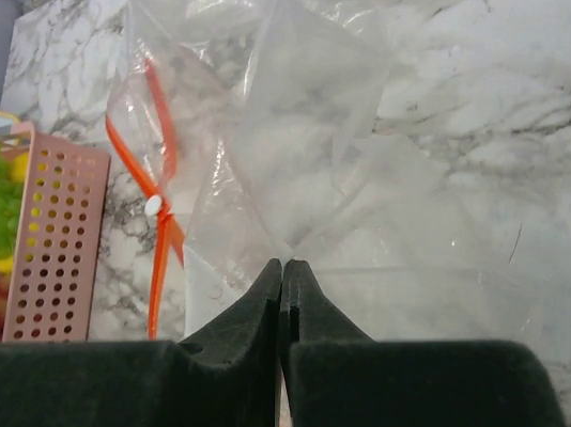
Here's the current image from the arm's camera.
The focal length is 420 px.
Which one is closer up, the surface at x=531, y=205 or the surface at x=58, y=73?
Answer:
the surface at x=531, y=205
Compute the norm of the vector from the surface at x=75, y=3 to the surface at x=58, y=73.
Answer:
99 millimetres
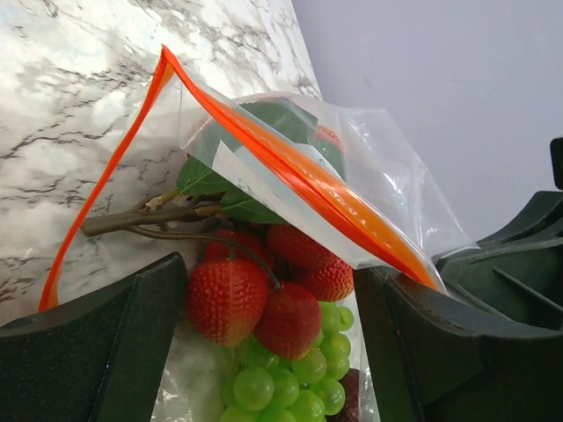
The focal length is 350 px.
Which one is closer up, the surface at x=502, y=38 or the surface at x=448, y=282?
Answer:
the surface at x=448, y=282
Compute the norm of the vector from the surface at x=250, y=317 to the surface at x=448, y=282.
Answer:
109 millimetres
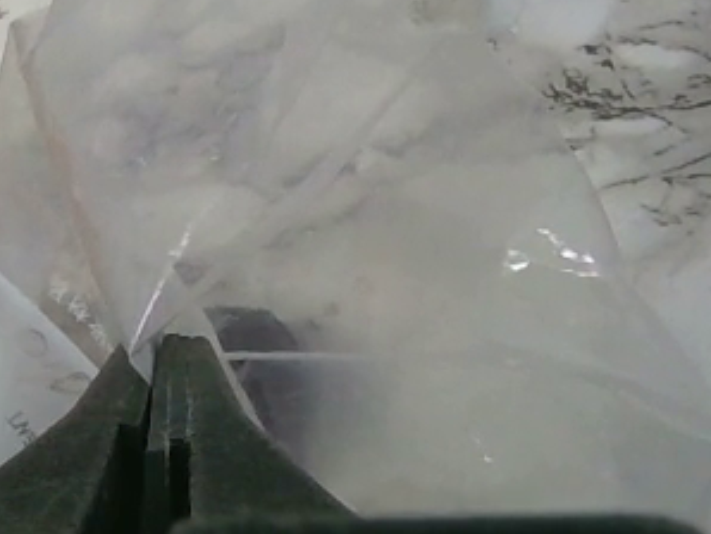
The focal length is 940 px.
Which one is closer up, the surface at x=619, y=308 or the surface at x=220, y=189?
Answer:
the surface at x=619, y=308
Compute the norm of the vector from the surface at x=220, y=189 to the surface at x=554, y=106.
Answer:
95 millimetres
